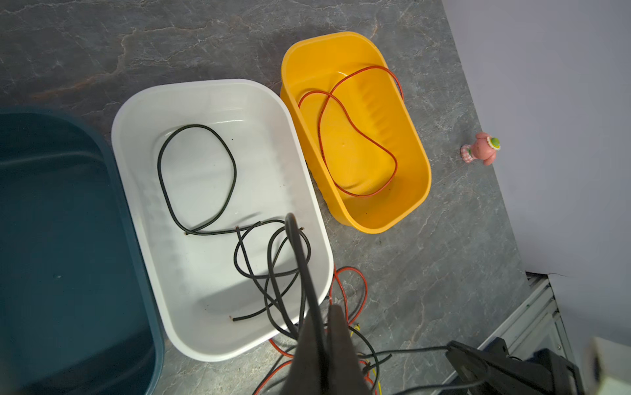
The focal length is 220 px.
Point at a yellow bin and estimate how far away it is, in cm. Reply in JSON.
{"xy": [409, 143], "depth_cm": 33.9}
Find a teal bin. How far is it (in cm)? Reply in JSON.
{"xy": [68, 239], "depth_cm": 21.5}
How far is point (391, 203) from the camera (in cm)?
34.8
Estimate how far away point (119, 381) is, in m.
0.21
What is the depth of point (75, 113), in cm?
23.2
